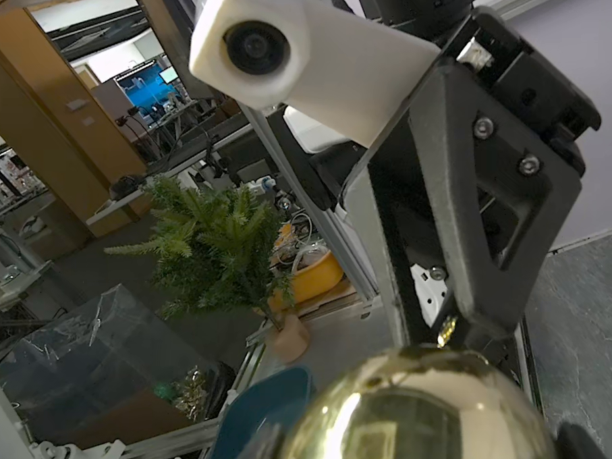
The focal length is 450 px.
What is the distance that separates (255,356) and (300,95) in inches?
36.80

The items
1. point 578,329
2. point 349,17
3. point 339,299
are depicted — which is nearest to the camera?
point 349,17

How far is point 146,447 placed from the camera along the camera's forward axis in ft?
3.309

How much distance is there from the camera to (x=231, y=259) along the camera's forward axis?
2.625 ft

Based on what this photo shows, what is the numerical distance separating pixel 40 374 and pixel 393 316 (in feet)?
4.384

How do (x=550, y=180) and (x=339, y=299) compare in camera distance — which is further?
(x=339, y=299)

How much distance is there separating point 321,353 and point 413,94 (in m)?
0.788

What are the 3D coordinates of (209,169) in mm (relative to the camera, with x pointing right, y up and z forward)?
(-182, 117, 988)

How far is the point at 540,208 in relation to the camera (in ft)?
0.437

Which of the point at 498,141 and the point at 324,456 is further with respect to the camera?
the point at 498,141

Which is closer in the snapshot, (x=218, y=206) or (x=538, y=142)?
(x=538, y=142)

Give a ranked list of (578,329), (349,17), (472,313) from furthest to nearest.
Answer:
(578,329) → (349,17) → (472,313)

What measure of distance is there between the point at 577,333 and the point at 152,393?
970 mm

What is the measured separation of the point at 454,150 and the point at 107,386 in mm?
1247

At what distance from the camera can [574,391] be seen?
20.33 inches

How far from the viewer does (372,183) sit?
14.0 centimetres

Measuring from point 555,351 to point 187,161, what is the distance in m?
0.732

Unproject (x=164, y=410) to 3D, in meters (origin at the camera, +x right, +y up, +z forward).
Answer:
(-0.309, -0.390, 1.203)

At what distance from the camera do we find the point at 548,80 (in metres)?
0.133

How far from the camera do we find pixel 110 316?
117.4 cm

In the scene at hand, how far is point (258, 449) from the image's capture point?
3.49 inches

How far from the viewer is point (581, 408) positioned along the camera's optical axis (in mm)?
496

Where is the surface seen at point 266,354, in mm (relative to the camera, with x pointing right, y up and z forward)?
(-69, -238, 1008)
